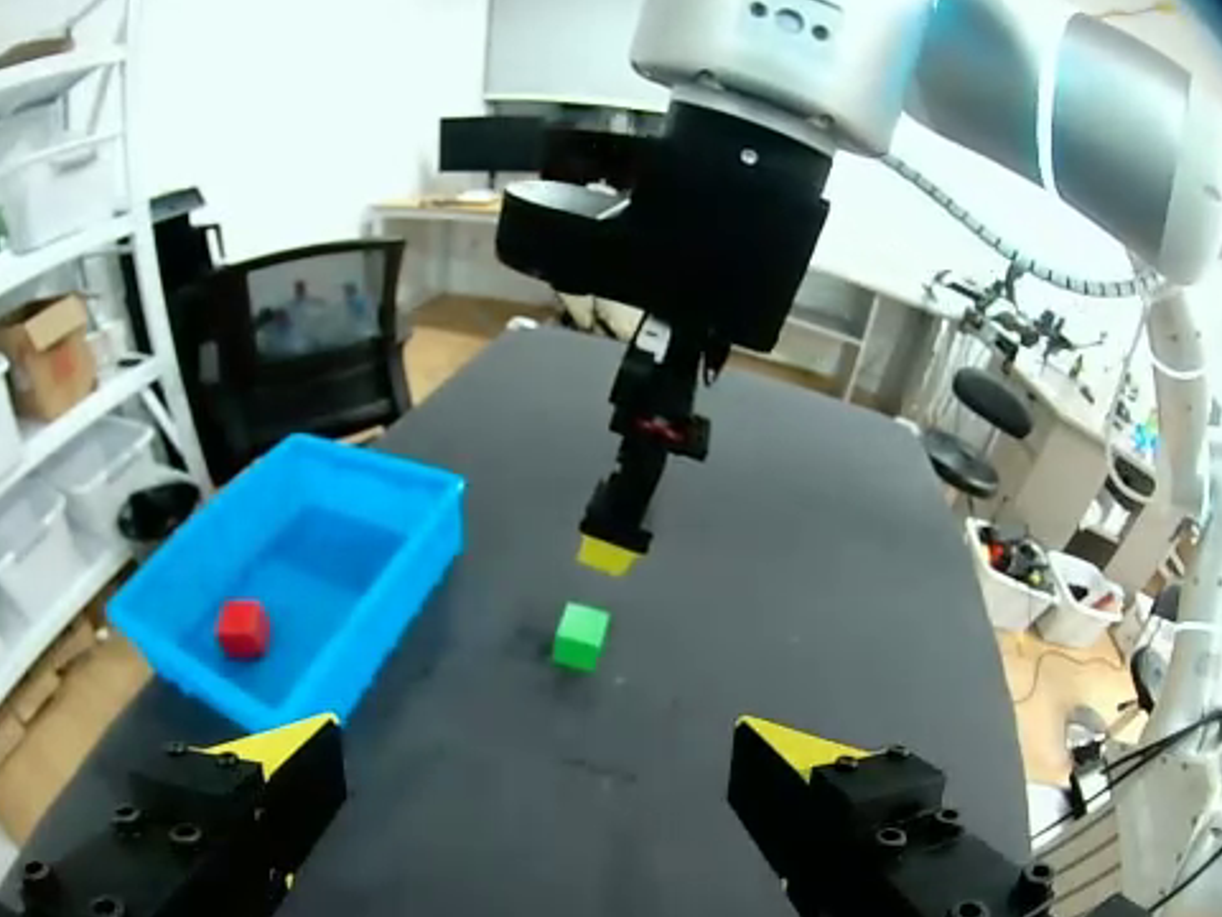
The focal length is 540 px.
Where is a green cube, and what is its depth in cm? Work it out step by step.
Location: (579, 643)
Edges: (571, 669), (589, 607)
Size in the image = sqrt((589 - 571)**2 + (669 - 607)**2) = 65 px
Physical size ~ 4.3 cm
Distance from the camera = focal length * physical size / size in the image = 540 * 4.3 / 65 = 35.7 cm
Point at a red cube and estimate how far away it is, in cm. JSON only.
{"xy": [245, 627], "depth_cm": 31.6}
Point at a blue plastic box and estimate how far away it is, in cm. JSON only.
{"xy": [329, 533], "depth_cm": 43.5}
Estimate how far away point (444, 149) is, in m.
2.478
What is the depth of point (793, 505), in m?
0.524
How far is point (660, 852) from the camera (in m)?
0.258
